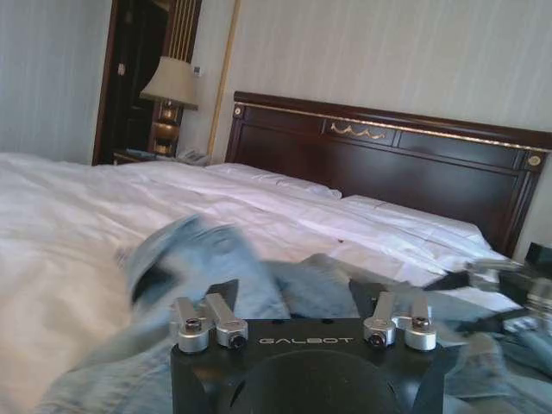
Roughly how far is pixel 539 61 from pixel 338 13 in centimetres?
115.5

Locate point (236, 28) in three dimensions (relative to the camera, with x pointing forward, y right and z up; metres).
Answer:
(2.548, -0.304, 1.377)

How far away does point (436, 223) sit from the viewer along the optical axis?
1.45m

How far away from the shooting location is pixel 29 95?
2906mm

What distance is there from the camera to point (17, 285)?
390mm

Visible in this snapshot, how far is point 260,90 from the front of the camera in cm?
247.4

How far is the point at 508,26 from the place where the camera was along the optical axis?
1.72 meters

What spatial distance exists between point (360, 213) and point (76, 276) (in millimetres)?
1067

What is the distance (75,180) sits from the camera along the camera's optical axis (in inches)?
39.50

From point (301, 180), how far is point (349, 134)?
41.2cm

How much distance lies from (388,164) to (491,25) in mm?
865

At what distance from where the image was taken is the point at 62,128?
125.90 inches

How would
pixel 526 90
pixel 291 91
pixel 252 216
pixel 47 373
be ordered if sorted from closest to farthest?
1. pixel 47 373
2. pixel 252 216
3. pixel 526 90
4. pixel 291 91

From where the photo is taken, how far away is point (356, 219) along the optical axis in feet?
3.80

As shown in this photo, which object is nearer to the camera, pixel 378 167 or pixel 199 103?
pixel 378 167

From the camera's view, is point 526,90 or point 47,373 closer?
point 47,373

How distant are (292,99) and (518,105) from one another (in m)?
1.27

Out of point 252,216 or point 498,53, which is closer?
point 252,216

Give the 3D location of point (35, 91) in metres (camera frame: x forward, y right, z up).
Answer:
(2.934, -2.097, 1.035)

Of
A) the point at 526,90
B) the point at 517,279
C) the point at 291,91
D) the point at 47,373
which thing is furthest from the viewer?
the point at 291,91

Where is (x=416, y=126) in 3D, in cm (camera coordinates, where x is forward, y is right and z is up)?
(191.9, 78.6, 47.9)

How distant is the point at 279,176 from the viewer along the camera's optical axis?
2.14 m

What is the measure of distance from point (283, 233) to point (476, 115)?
4.831 ft
